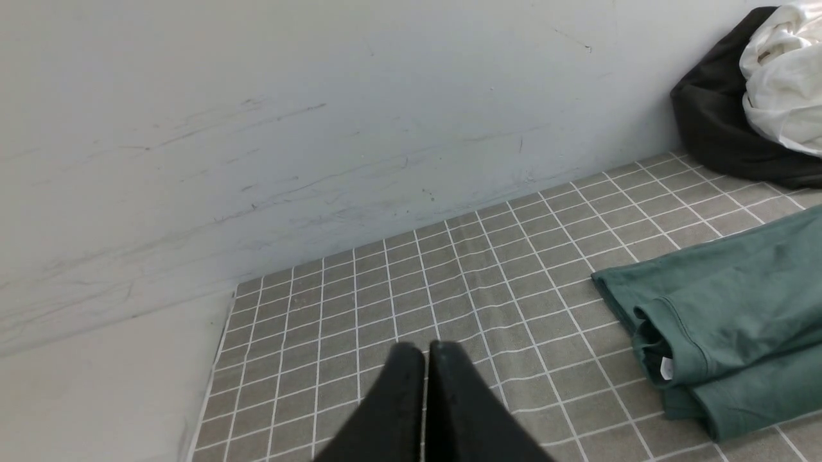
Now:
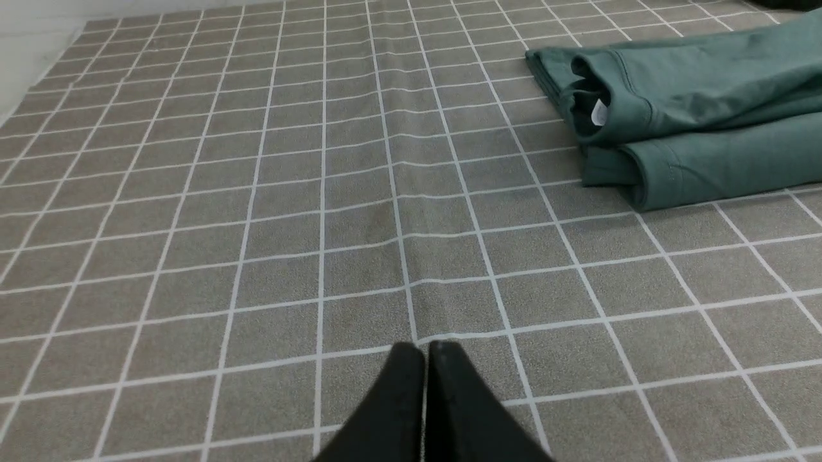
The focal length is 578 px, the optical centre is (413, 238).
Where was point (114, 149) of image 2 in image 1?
[296, 420]
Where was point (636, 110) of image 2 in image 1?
[694, 362]
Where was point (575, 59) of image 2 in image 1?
[636, 308]
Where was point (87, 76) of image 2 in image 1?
[253, 345]
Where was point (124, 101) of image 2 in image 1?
[289, 369]
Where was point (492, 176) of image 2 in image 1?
[592, 415]
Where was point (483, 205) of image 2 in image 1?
[592, 447]
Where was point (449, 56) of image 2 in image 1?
[529, 284]
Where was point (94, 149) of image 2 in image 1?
[281, 422]
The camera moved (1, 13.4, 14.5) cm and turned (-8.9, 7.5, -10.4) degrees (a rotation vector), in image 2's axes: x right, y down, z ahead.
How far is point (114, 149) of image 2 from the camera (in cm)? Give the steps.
Same point in image 1: (296, 420)
Lens distortion: small
Corrected for the turn = (296, 420) rotated by (8.9, -7.5, 10.4) degrees = (197, 300)
Disparity in y = 300 - 149 = 151 px
Pixels from centre = 300 - 238 = 62 px
Depth = (focal length * move down - pixels from centre * move ahead) / disparity = (578 * 13.4 - 62 * 14.5) / 151 = (7745.2 - 899) / 151 = 6846.2 / 151 = 45.3 cm
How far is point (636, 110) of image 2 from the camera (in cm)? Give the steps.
Same point in image 1: (694, 362)
Lens distortion: small
Corrected for the turn = (694, 362) rotated by (8.9, -7.5, 10.4) degrees = (583, 305)
Disparity in y = 305 - 110 = 195 px
Pixels from centre = 305 - 238 = 67 px
Depth = (focal length * move down - pixels from centre * move ahead) / disparity = (578 * 13.4 - 67 * 14.5) / 195 = (7745.2 - 971.5) / 195 = 6773.7 / 195 = 34.7 cm
